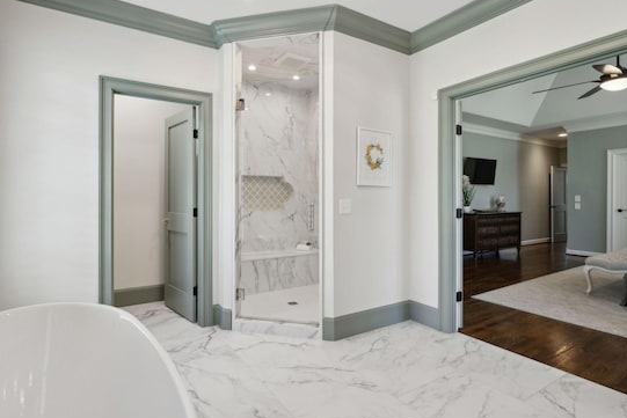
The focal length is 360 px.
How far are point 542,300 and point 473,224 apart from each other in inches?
96.6

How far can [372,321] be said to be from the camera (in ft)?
10.5

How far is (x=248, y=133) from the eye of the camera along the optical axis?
4700 millimetres

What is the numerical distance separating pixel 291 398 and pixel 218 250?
152cm

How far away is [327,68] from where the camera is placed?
9.65 ft

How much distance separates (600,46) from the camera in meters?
2.25

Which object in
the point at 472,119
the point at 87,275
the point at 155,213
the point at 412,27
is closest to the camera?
the point at 87,275

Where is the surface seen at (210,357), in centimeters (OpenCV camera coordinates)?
(-76, 109, 263)

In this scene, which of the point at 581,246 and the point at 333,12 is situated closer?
the point at 333,12

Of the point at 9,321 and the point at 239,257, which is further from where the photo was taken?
the point at 239,257

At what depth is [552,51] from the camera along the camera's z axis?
2477mm

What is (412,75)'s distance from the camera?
3.43m

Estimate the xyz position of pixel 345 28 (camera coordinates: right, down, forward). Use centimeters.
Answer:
(27, -150, 296)

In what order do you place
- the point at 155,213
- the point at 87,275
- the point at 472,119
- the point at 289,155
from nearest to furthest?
the point at 87,275
the point at 155,213
the point at 289,155
the point at 472,119

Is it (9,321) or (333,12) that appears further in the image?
(333,12)

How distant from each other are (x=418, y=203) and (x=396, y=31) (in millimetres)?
1570

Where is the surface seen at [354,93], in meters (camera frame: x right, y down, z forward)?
(0.34, -0.99, 3.05)

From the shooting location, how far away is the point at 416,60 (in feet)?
11.1

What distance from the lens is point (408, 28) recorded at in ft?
10.6

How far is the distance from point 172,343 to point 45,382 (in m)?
1.25

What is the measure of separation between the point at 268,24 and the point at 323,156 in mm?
1200

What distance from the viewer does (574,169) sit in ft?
24.3

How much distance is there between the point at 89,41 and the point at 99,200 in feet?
4.01
